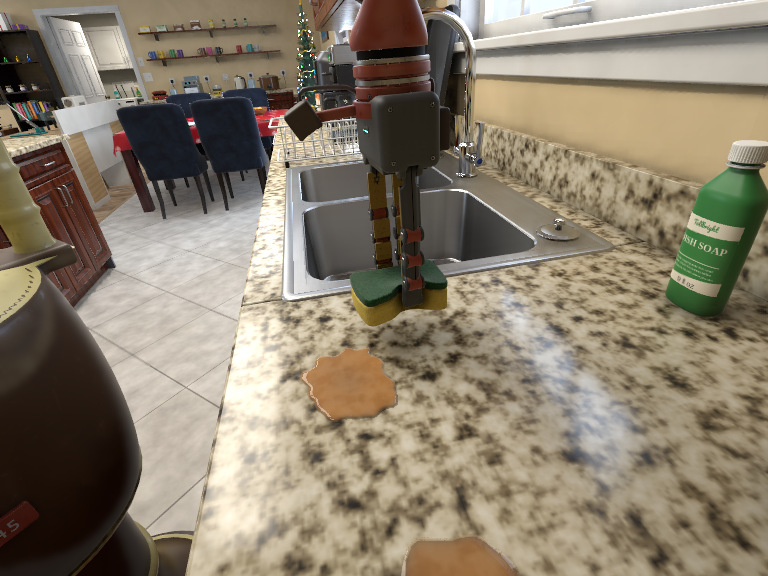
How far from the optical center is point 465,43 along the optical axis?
860 mm

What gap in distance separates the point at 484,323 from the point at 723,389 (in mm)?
220

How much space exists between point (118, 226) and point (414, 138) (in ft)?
14.012

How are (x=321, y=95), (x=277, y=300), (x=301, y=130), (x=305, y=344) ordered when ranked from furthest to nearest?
(x=321, y=95)
(x=277, y=300)
(x=305, y=344)
(x=301, y=130)

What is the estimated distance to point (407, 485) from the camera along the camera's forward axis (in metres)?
0.292

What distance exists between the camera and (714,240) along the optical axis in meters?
0.406

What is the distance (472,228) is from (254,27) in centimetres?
642.9

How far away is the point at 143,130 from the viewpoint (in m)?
3.393

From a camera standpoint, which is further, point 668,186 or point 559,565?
point 668,186

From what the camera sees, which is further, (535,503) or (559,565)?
(535,503)

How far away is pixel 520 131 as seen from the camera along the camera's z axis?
95.4 centimetres

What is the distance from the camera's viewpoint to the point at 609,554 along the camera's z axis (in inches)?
9.61

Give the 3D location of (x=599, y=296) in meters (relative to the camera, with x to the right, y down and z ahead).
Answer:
(0.269, 0.011, 0.493)

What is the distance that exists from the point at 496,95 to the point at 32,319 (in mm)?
1060

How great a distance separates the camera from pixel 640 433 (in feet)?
1.042

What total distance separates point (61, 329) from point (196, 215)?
12.385 ft

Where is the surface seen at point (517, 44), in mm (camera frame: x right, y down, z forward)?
(286, -521, 848)

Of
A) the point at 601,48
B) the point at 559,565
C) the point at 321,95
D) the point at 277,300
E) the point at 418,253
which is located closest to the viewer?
the point at 559,565

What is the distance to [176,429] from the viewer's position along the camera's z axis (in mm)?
1543

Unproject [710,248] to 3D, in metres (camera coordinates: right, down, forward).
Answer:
(0.340, -0.041, 0.412)

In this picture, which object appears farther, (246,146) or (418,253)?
(246,146)

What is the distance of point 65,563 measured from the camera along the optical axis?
46.9 cm

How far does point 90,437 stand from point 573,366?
1.817ft
